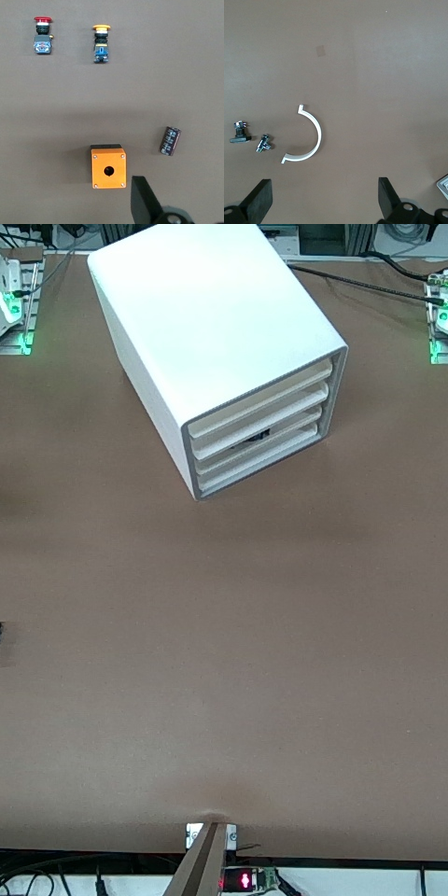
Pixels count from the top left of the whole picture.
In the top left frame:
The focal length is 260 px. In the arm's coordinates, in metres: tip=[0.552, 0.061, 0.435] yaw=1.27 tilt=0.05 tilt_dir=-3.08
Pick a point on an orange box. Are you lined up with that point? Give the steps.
Orange box: pixel (108, 168)
Spot straight below the gripper: (72, 101)
Offset right in the picture ≈ 0.078 m
Offset up in the picture ≈ -0.142 m
Picture right, in the arm's axes = (cos(yaw), sin(yaw)) = (cos(1.27), sin(1.27)) = (0.296, 0.955)
Picture up, in the arm's axes = (-sin(yaw), cos(yaw)) = (-0.955, 0.296)
Move = offset right * picture right + offset up * picture up = 0.078 * (0.296, 0.955) + (-0.142) * (-0.955, 0.296) = (0.159, 0.032) m
Target = tip + move = (0.552, 0.061) + (0.159, 0.032) = (0.711, 0.093) m
Length of the move = sqrt(0.159^2 + 0.032^2) = 0.162 m
Lined up (within 0.02 m)? 0.162 >= 0.02, so no
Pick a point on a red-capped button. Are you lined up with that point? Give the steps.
Red-capped button: pixel (43, 36)
Spot straight below the gripper: (72, 101)
Offset right in the picture ≈ -0.060 m
Offset up in the picture ≈ 0.145 m
Picture right, in the arm's axes = (cos(yaw), sin(yaw)) = (cos(1.27), sin(1.27)) = (0.296, 0.955)
Picture up, in the arm's axes = (-sin(yaw), cos(yaw)) = (-0.955, 0.296)
Move = offset right * picture right + offset up * picture up = -0.060 * (0.296, 0.955) + 0.145 * (-0.955, 0.296) = (-0.156, -0.014) m
Target = tip + move = (0.552, 0.061) + (-0.156, -0.014) = (0.396, 0.047) m
Length of the move = sqrt((-0.156)^2 + (-0.014)^2) = 0.157 m
Lined up (within 0.02 m)? 0.157 >= 0.02, so no
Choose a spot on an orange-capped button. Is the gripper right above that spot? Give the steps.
Orange-capped button: pixel (100, 44)
Spot straight below the gripper: (72, 101)
Offset right in the picture ≈ 0.064 m
Offset up in the picture ≈ 0.126 m
Picture right, in the arm's axes = (cos(yaw), sin(yaw)) = (cos(1.27), sin(1.27)) = (0.296, 0.955)
Picture up, in the arm's axes = (-sin(yaw), cos(yaw)) = (-0.955, 0.296)
Move = offset right * picture right + offset up * picture up = 0.064 * (0.296, 0.955) + 0.126 * (-0.955, 0.296) = (-0.101, 0.098) m
Target = tip + move = (0.552, 0.061) + (-0.101, 0.098) = (0.451, 0.159) m
Length of the move = sqrt((-0.101)^2 + 0.098^2) = 0.141 m
Lined up (within 0.02 m)? 0.141 >= 0.02, so no
